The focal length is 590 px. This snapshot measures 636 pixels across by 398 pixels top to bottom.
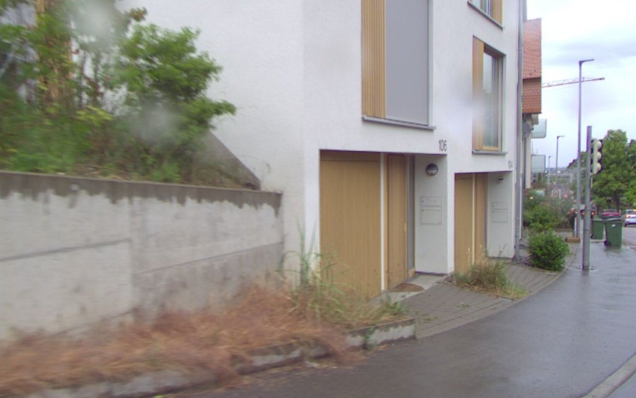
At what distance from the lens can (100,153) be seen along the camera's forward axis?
6126mm

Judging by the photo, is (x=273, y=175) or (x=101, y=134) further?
(x=273, y=175)

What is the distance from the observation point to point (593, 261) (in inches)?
727

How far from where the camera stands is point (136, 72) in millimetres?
5535

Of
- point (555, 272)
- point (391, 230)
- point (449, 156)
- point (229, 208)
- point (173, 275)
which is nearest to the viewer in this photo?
point (173, 275)

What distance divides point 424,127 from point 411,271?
2731mm

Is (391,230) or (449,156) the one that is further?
(449,156)

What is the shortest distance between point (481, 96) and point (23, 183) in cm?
1119

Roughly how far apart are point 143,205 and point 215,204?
3.50 feet

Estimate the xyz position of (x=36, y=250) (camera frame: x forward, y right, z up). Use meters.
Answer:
(3.99, -2.00, -0.35)

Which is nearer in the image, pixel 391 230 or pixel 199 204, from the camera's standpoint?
pixel 199 204

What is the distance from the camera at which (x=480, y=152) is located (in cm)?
1344

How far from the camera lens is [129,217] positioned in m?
4.83

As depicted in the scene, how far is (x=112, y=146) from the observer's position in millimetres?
6374

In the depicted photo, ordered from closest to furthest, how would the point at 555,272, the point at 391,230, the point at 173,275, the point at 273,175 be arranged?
the point at 173,275
the point at 273,175
the point at 391,230
the point at 555,272

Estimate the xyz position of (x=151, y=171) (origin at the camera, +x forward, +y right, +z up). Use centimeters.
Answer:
(578, -166, 27)

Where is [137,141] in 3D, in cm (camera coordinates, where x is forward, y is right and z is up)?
(599, -188, 58)

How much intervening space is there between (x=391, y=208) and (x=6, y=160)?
7004 mm

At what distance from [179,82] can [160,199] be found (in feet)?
4.58

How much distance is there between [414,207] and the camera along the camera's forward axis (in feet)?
39.4

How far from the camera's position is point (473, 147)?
1300 centimetres

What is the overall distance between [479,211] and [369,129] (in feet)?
24.0

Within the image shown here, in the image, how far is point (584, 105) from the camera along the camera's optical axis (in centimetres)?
2973
